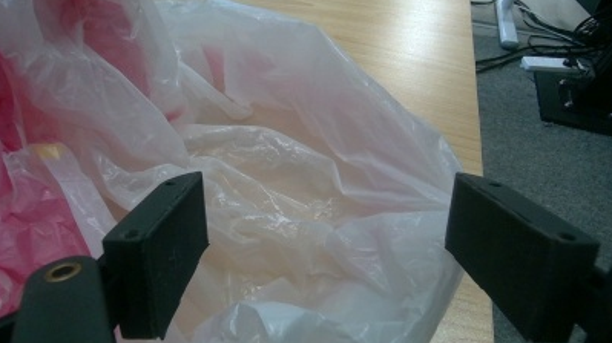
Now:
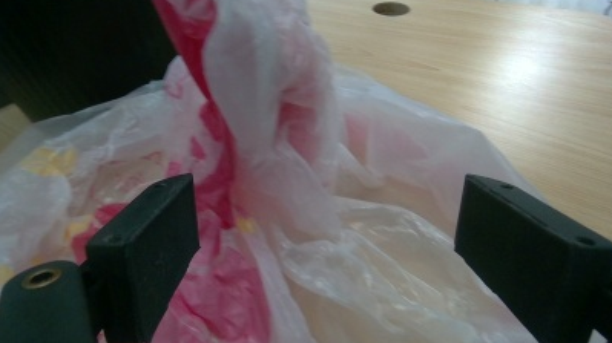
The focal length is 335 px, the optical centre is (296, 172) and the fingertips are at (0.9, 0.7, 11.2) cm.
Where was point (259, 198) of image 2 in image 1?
[70, 121]
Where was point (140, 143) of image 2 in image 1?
out of view
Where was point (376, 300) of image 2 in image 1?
[229, 217]
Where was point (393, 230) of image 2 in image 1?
[252, 150]
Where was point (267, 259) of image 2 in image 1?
[80, 185]
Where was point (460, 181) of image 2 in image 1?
[317, 93]
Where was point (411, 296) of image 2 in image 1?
[273, 210]
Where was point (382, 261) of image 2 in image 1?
[243, 182]
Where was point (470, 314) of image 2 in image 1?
[334, 219]
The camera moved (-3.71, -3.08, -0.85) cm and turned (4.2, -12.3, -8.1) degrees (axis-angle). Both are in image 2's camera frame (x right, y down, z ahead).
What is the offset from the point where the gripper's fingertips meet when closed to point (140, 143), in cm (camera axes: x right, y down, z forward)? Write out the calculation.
Match in image 1: out of view, so can't triangulate
Estimated depth: about 22.2 cm
Right of the camera = (x - centre x) * depth / focal length = (140 - 296) * 22.2 / 335 = -10.3 cm
Down from the camera = (y - centre y) * depth / focal length = (143 - 172) * 22.2 / 335 = -1.9 cm
From the fingertips = (right, down, depth) - fingertips = (-10.3, -1.9, 22.2) - (0.9, 0.7, 11.2) = (-11.2, -2.6, 11.0) cm
If I closed now, would that point be between the fingertips? no
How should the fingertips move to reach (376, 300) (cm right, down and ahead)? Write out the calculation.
Match in image 1: (229, 217)
Lens distortion: small
With the camera's turn undone = (229, 217) rotated by (-4.2, 12.3, 8.1) degrees = (294, 236)
Parallax in x = 294 - 376 = -82 px
Pixels from centre = 294 - 296 = -2 px
Depth = (focal length * move right - pixels from centre * move ahead) / parallax = (335 * (-3.71) - (-2) * (-0.85)) / (-82) = (-1242.85 - 1.7) / (-82) = -1244.55 / (-82) = 15.2 cm
Right of the camera = (x - centre x) * depth / focal length = (376 - 296) * 15.2 / 335 = 3.6 cm
Down from the camera = (y - centre y) * depth / focal length = (300 - 172) * 15.2 / 335 = 5.8 cm
From the fingertips = (right, down, depth) - fingertips = (3.6, 5.8, 15.2) - (0.9, 0.7, 11.2) = (2.7, 5.1, 4.0) cm
If I closed now, would that point be between the fingertips? no
